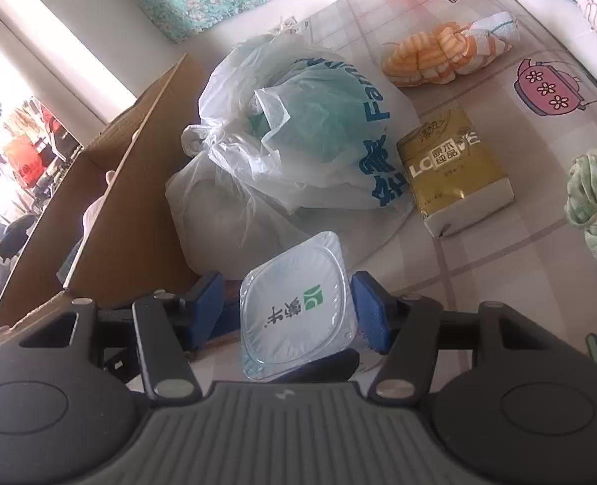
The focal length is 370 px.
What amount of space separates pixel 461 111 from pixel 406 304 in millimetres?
174

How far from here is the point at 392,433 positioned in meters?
0.051

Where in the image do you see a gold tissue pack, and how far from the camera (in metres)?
(455, 165), 0.199 metres

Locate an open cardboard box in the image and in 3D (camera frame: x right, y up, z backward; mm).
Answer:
(119, 225), at (-137, 10, -266)

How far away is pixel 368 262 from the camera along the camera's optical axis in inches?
9.33

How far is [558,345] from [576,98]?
213 mm

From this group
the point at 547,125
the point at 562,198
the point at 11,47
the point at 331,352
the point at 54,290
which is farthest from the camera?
the point at 11,47

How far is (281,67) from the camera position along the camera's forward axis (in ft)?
0.912

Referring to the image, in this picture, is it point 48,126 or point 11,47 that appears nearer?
point 11,47

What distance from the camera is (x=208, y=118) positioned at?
0.260 meters

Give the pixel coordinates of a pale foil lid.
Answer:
(297,306)

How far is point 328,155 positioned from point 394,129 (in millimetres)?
59

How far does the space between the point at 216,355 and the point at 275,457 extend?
23.6 cm

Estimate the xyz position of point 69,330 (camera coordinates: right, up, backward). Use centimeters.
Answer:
(-5.5, -2.3, -7.8)

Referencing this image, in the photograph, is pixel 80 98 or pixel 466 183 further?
pixel 80 98

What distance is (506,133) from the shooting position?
21.7 cm

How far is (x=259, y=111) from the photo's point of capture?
9.90 inches

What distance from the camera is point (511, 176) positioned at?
200mm

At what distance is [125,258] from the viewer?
26.0cm

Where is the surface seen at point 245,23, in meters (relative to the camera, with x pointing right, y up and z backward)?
(-0.289, 1.194, -1.807)
